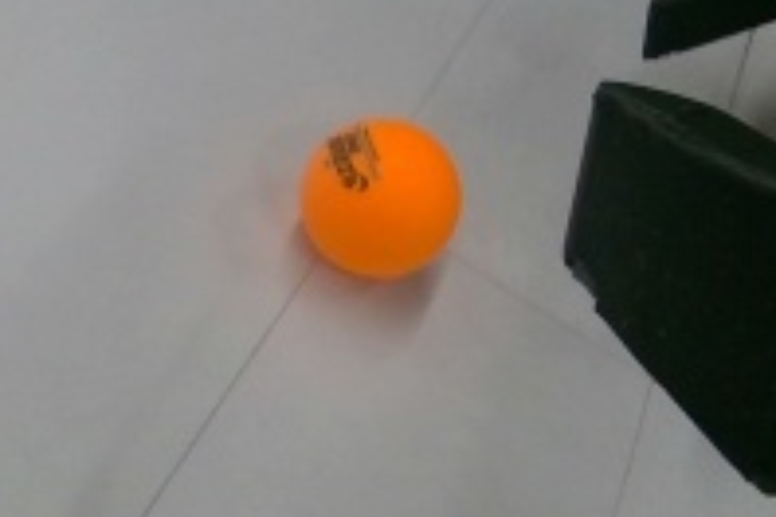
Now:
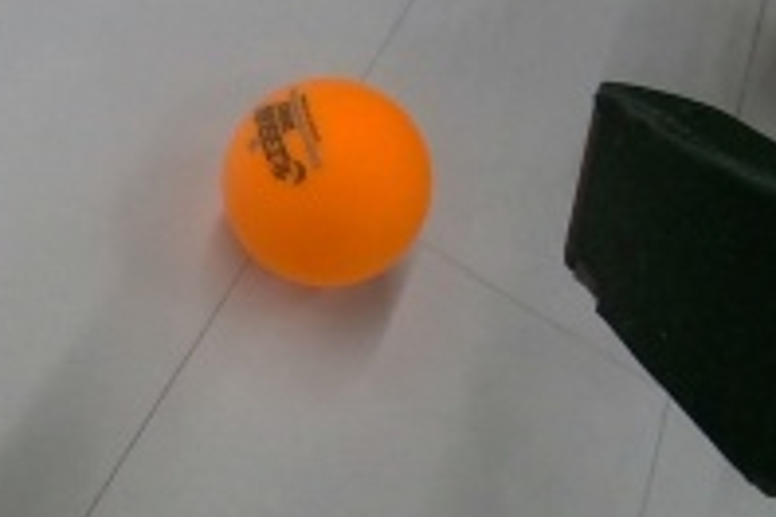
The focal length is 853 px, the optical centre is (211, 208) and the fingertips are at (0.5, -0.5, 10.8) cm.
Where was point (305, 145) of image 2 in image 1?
[368, 163]
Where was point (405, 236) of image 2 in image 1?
[440, 240]
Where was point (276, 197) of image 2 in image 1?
[344, 203]
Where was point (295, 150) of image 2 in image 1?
[360, 166]
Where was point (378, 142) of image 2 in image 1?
[422, 165]
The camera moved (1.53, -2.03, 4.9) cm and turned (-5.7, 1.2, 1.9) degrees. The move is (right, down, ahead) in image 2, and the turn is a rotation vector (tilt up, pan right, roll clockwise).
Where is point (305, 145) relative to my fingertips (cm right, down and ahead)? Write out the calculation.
In image 1: (368, 163)
Lens distortion: small
Corrected for the turn = (368, 163) rotated by (5.7, -1.2, -1.9) degrees = (348, 73)
Shift in y = 73 - 145 = -72 px
Pixels from centre = 73 - 208 = -135 px
Depth = (focal length * move down - pixels from centre * move ahead) / shift = (853 * (-2.03) - (-135) * 4.9) / (-72) = (-1731.59 - (-661.5)) / (-72) = -1070.09 / (-72) = 14.9 cm
Right of the camera = (x - centre x) * depth / focal length = (305 - 211) * 14.9 / 853 = 1.6 cm
Down from the camera = (y - centre y) * depth / focal length = (145 - 208) * 14.9 / 853 = -1.1 cm
From the fingertips = (right, down, depth) - fingertips = (1.6, -1.1, 14.9) - (0.5, -0.5, 10.8) = (1.1, -0.6, 4.1) cm
Would closing now pinch that exact spot? no
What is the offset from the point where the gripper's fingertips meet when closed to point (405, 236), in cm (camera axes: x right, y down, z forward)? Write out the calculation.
In image 1: (440, 240)
Lens distortion: small
Corrected for the turn = (440, 240) rotated by (5.7, -1.2, -1.9) degrees = (421, 148)
Shift in y = 148 - 236 = -88 px
Pixels from centre = 148 - 208 = -60 px
Depth = (focal length * move down - pixels from centre * move ahead) / shift = (853 * (-2.03) - (-60) * 4.9) / (-88) = (-1731.59 - (-294)) / (-88) = -1437.59 / (-88) = 16.3 cm
Right of the camera = (x - centre x) * depth / focal length = (405 - 211) * 16.3 / 853 = 3.7 cm
Down from the camera = (y - centre y) * depth / focal length = (236 - 208) * 16.3 / 853 = 0.5 cm
From the fingertips = (right, down, depth) - fingertips = (3.7, 0.5, 16.3) - (0.5, -0.5, 10.8) = (3.2, 1.0, 5.5) cm
Would closing now pinch that exact spot? no
